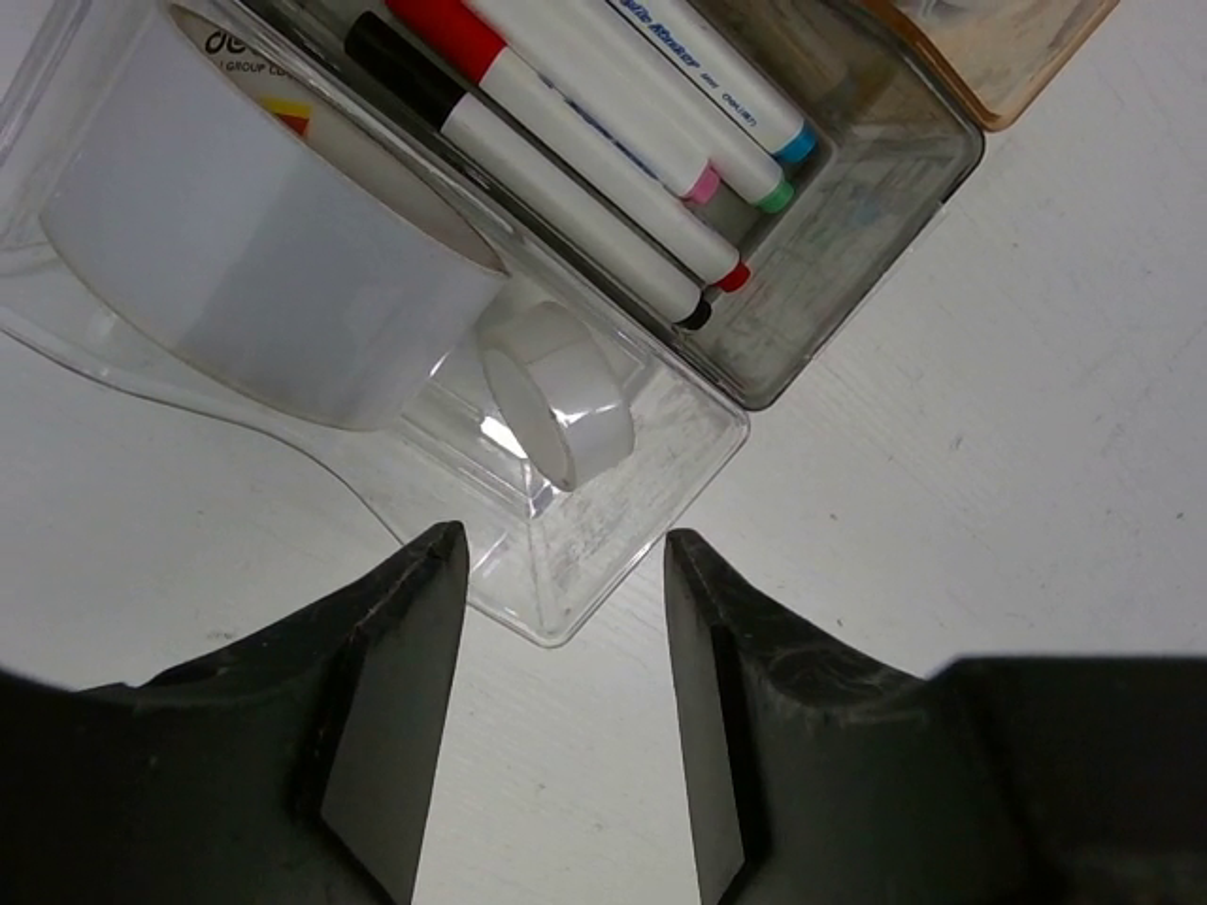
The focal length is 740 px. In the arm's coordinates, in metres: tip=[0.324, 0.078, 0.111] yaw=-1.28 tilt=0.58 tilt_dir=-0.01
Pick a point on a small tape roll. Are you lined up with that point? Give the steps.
Small tape roll: pixel (557, 387)
Going straight down, the gripper lands at: (518, 417)
Gap right in the image ≈ 0.005 m
Gap up in the image ≈ 0.021 m
Image right, in the arm's axes = (cos(yaw), sin(yaw)) = (cos(-1.28), sin(-1.28)) = (0.287, -0.958)
Image up, in the arm's axes = (-sin(yaw), cos(yaw)) = (0.958, 0.287)
Move = gap right · image right + gap up · image up = 0.005 · (0.287, -0.958) + 0.021 · (0.958, 0.287) = (0.022, 0.001) m
Target = tip + move = (0.324, 0.078) + (0.022, 0.001) = (0.346, 0.079) m
Length of the move = √(0.022² + 0.001²) = 0.022 m
Lined up (within 0.02 m)? 0.022 ≥ 0.02, so no
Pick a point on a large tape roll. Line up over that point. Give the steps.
Large tape roll: pixel (264, 246)
Going straight down, the gripper lands at: (518, 417)
Gap right in the image ≈ -0.051 m
Gap up in the image ≈ 0.058 m
Image right, in the arm's axes = (cos(yaw), sin(yaw)) = (cos(-1.28), sin(-1.28)) = (0.287, -0.958)
Image up, in the arm's axes = (-sin(yaw), cos(yaw)) = (0.958, 0.287)
Move = gap right · image right + gap up · image up = -0.051 · (0.287, -0.958) + 0.058 · (0.958, 0.287) = (0.041, 0.066) m
Target = tip + move = (0.324, 0.078) + (0.041, 0.066) = (0.365, 0.144) m
Length of the move = √(0.041² + 0.066²) = 0.078 m
Lined up already (within 0.02 m)? 0.078 ≥ 0.02, so no
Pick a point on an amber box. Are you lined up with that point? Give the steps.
Amber box: pixel (1009, 57)
Going straight down, the gripper lands at: (518, 417)
Gap right in the image ≈ 0.103 m
Gap up in the image ≈ 0.096 m
Image right, in the arm's axes = (cos(yaw), sin(yaw)) = (cos(-1.28), sin(-1.28)) = (0.287, -0.958)
Image up, in the arm's axes = (-sin(yaw), cos(yaw)) = (0.958, 0.287)
Move = gap right · image right + gap up · image up = 0.103 · (0.287, -0.958) + 0.096 · (0.958, 0.287) = (0.122, -0.071) m
Target = tip + move = (0.324, 0.078) + (0.122, -0.071) = (0.446, 0.007) m
Length of the move = √(0.122² + (-0.071)²) = 0.141 m
Lined up (within 0.02 m)? 0.141 ≥ 0.02, so no
